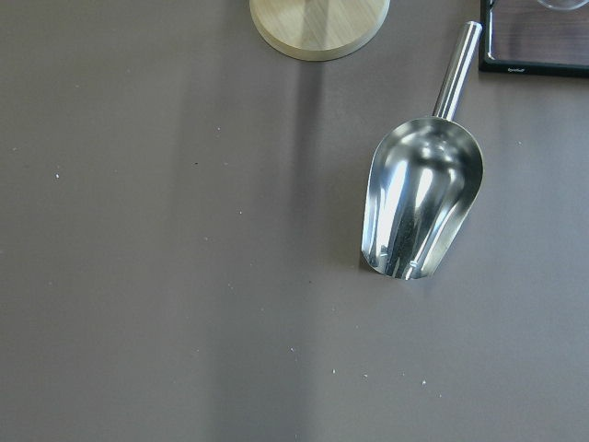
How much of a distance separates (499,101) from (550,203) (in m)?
0.112

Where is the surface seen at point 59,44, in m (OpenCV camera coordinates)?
(-0.266, -0.197, 0.478)

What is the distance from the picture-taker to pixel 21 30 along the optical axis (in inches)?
19.14

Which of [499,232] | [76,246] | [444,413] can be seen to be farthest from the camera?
[76,246]

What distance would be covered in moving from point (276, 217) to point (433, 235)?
14.8cm

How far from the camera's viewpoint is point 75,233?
434 mm

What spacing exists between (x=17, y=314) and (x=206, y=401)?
21.1cm

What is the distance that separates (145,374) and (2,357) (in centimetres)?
14.8

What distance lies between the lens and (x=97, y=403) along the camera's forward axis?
40.0 cm

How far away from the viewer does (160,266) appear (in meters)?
0.420

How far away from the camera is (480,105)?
0.425 m

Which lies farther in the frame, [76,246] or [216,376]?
[76,246]

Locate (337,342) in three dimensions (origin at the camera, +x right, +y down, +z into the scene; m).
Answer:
(0.039, 0.113, 0.394)

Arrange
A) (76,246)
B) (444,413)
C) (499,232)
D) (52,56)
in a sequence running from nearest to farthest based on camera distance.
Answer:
(444,413), (499,232), (76,246), (52,56)

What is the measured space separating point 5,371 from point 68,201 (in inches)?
6.95

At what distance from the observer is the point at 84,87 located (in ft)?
1.527

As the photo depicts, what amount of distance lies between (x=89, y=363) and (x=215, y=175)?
0.218m

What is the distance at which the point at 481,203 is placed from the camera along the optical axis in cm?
40.7

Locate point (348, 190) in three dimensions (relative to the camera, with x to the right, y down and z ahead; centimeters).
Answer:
(5.2, -2.9, 42.0)

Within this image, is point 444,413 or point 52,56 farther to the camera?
point 52,56

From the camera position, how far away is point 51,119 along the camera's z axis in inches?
18.16

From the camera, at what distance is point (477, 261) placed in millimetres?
397
